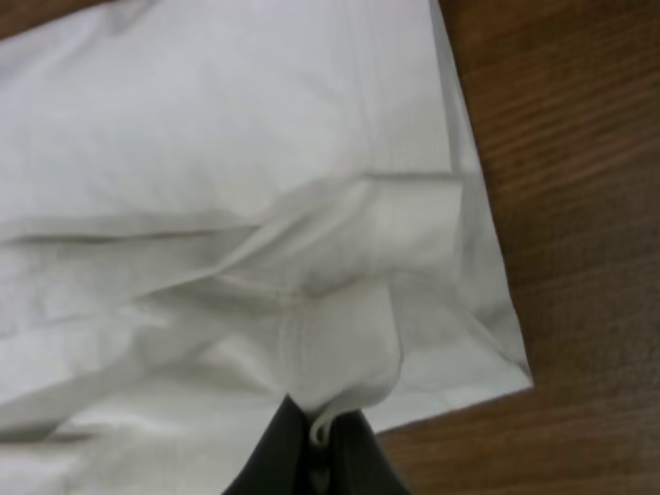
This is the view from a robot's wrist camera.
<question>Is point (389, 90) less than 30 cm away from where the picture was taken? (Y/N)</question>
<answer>Y</answer>
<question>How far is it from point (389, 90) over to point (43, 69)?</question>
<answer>13.0 cm</answer>
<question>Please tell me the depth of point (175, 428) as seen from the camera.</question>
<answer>16.7 cm</answer>
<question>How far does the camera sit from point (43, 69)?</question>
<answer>16.3 cm</answer>
